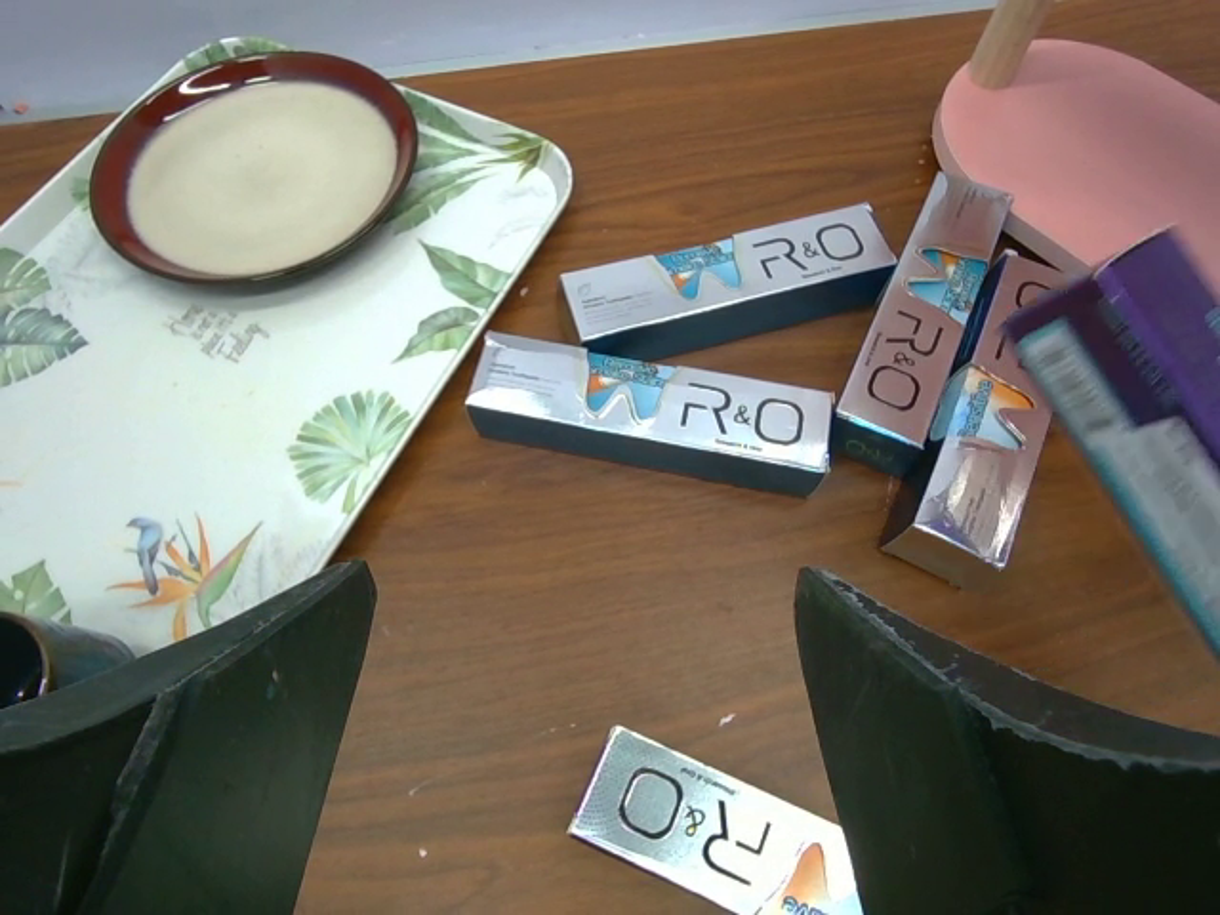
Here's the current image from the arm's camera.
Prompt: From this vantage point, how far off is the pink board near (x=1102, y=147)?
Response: 47.1 cm

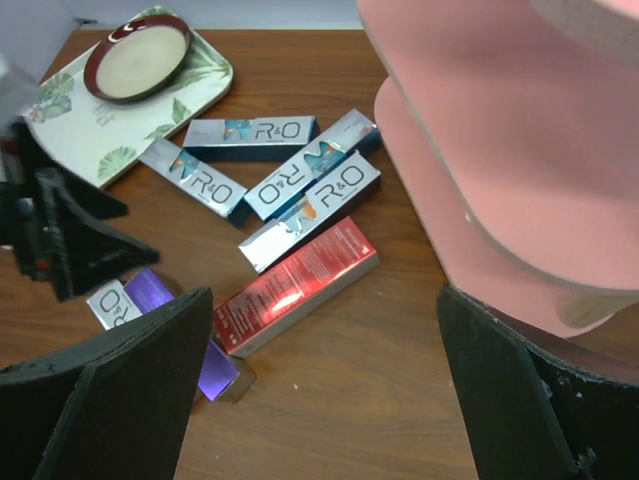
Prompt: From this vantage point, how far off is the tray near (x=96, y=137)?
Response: 64.3 cm

